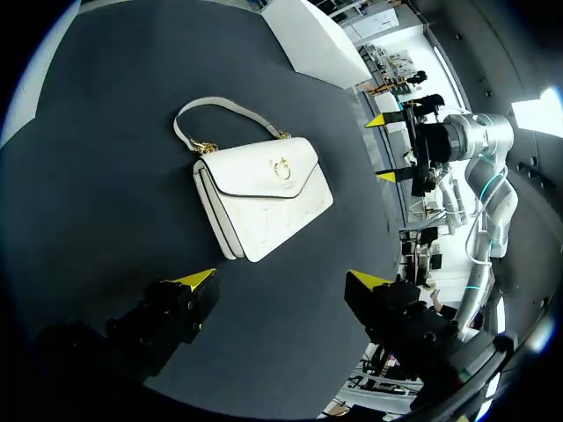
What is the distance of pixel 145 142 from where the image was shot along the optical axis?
0.179m

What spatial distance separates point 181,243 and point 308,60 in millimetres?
528

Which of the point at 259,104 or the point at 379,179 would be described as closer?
the point at 259,104

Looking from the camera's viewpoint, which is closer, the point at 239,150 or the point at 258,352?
the point at 239,150

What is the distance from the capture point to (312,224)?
379 mm

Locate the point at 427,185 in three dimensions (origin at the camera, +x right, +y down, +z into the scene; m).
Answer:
(0.288, -0.046, 0.280)

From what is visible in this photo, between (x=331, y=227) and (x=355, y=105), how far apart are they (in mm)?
669

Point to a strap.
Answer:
(230, 104)

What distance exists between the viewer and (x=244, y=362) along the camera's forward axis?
0.744 feet

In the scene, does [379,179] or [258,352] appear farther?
[379,179]

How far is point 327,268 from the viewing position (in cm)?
40.0

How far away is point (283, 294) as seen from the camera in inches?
11.98

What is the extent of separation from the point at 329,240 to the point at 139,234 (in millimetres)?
370

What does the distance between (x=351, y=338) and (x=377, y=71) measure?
18.394ft

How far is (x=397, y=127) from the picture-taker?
1.167 metres

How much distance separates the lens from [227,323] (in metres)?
0.226

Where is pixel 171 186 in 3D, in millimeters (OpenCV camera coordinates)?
(-137, -29, 203)

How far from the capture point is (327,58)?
1.190 ft
